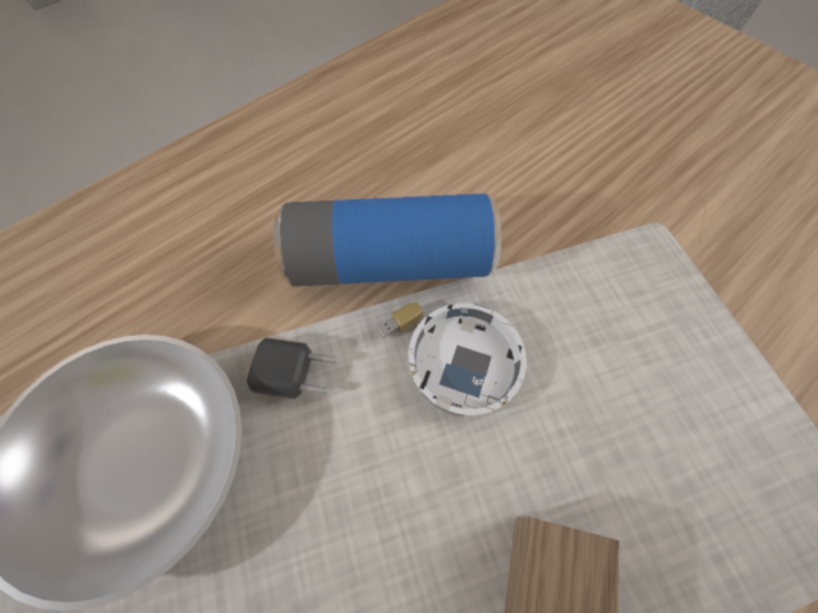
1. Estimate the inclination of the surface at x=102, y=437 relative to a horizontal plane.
0°
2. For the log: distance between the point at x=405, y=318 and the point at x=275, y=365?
8.1 cm
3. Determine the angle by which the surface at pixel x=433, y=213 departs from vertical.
87°
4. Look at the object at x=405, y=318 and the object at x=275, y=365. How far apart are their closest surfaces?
3.1 cm
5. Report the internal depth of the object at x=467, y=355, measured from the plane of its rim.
1.0 cm
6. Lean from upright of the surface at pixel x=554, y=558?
90°
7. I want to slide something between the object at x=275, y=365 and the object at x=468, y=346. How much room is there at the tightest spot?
4.4 cm
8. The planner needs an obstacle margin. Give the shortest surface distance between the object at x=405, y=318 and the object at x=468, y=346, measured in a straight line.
0.4 cm
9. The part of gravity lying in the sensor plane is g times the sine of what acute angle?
26°
